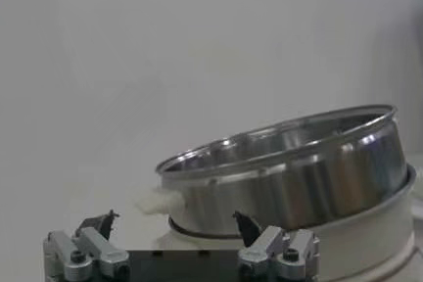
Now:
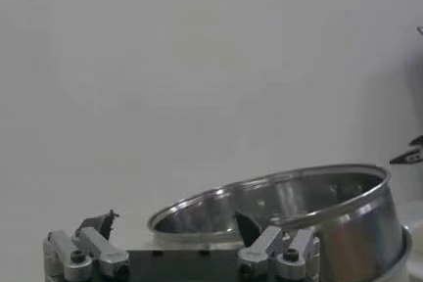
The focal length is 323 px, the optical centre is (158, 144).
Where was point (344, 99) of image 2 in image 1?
[349, 53]
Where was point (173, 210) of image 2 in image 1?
[181, 159]
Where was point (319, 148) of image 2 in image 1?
[324, 104]
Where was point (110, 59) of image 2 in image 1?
[112, 18]
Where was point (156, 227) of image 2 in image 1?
[164, 171]
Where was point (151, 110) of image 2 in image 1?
[155, 69]
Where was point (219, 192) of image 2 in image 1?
[226, 143]
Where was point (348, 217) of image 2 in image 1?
[350, 147]
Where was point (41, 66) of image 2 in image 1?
[44, 27]
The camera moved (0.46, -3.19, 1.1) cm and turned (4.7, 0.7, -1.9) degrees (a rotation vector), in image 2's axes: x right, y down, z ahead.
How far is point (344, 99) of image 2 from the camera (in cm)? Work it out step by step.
Same point in image 1: (349, 53)
Lens distortion: small
Without the rotation = (349, 53) rotated by (-4.7, -0.7, 1.9) degrees = (343, 88)
Disparity in y = 88 − 99 = -11 px
Pixels from centre = 88 − 144 = -56 px
Depth = (focal length × move down − pixels from centre × move ahead) / disparity = (323 × (-3.19) − (-56) × 1.1) / (-11) = (-1030.37 − (-61.6)) / (-11) = -968.77 / (-11) = 88.1 cm
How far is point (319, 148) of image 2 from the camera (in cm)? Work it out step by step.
Same point in image 1: (324, 104)
Lens distortion: small
Without the rotation = (324, 104) rotated by (-4.7, -0.7, 1.9) degrees = (319, 136)
Disparity in y = 136 − 148 = -12 px
Pixels from centre = 136 − 144 = -8 px
Depth = (focal length × move down − pixels from centre × move ahead) / disparity = (323 × (-3.19) − (-8) × 1.1) / (-12) = (-1030.37 − (-8.8)) / (-12) = -1021.57 / (-12) = 85.1 cm
